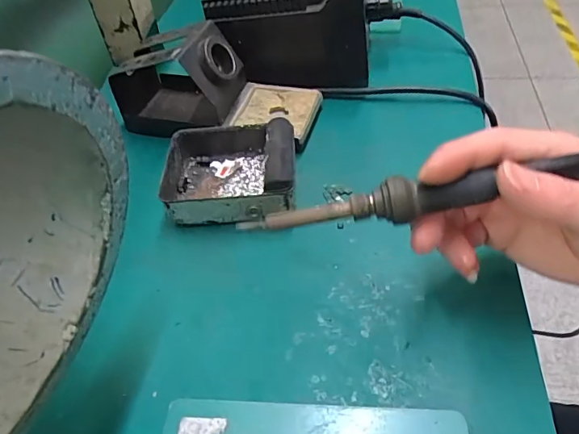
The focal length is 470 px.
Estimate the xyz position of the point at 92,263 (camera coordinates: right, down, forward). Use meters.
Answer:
(-0.096, 0.023, 0.228)

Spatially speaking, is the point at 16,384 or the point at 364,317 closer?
the point at 16,384

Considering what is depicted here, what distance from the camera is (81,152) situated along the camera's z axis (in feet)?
0.62

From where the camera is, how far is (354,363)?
0.827 ft

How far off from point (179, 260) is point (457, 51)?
331mm

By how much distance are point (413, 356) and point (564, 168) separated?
0.12 metres

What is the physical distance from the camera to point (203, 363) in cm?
25.6

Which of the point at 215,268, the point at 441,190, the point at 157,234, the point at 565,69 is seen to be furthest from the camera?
the point at 565,69

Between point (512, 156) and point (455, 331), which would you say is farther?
point (455, 331)

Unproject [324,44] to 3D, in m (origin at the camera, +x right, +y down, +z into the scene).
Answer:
(0.030, -0.149, 0.405)

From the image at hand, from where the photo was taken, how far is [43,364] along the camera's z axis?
219 millimetres

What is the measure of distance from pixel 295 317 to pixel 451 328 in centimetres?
8.8

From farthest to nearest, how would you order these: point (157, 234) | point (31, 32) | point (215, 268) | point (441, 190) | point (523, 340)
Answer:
point (31, 32), point (157, 234), point (215, 268), point (523, 340), point (441, 190)

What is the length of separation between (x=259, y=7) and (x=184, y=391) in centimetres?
30.3

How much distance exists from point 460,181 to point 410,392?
0.11 meters

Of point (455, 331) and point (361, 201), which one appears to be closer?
point (361, 201)

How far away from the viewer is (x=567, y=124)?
58.96 inches

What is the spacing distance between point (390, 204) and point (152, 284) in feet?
0.54

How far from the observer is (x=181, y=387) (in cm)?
24.8

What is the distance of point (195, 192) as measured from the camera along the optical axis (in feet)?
1.15

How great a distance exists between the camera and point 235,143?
1.206 ft

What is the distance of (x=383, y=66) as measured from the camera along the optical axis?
1.506ft

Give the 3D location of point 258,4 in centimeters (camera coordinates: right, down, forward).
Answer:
(-2.5, -17.6, 38.7)
